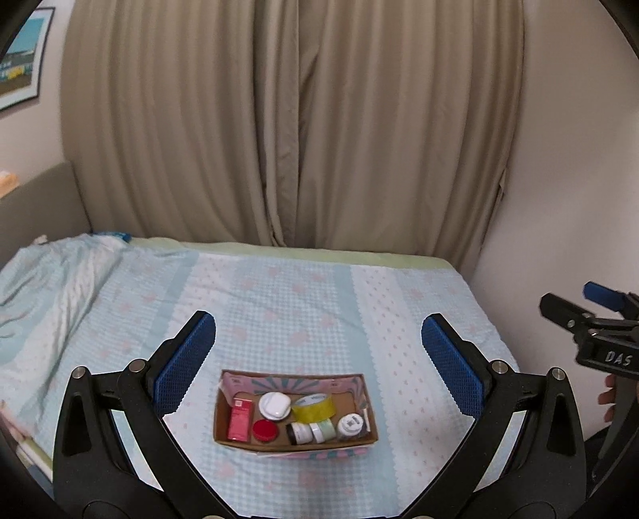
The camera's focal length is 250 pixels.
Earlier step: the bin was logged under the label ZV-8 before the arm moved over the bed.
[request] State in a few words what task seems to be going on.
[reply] Handling small items in a box
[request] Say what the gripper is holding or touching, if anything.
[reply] The gripper is open and isn't holding anything.
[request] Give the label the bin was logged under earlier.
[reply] The bin was logged under the label ZV-8.
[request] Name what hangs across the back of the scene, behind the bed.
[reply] It is a long beige-brown curtain.
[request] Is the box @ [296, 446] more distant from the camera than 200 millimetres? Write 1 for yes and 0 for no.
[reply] 1
